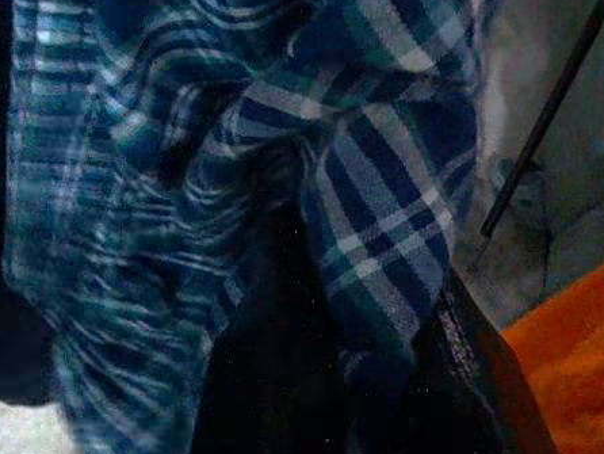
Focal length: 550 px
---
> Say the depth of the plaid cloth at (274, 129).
7.1 cm
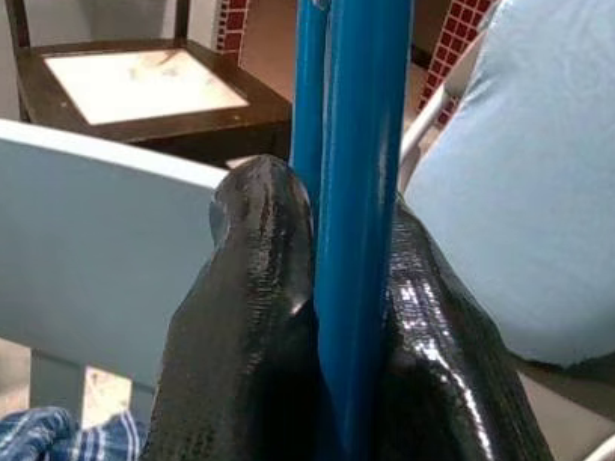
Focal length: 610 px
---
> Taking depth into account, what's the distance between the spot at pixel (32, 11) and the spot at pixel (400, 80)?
125.7 cm
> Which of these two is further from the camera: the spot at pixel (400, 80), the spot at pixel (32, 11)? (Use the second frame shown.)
the spot at pixel (32, 11)
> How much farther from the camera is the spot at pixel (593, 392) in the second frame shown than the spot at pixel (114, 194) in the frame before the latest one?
57.7 cm
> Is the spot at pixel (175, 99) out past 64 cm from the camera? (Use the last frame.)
yes
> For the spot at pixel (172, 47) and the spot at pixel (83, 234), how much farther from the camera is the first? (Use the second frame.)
72.0 cm
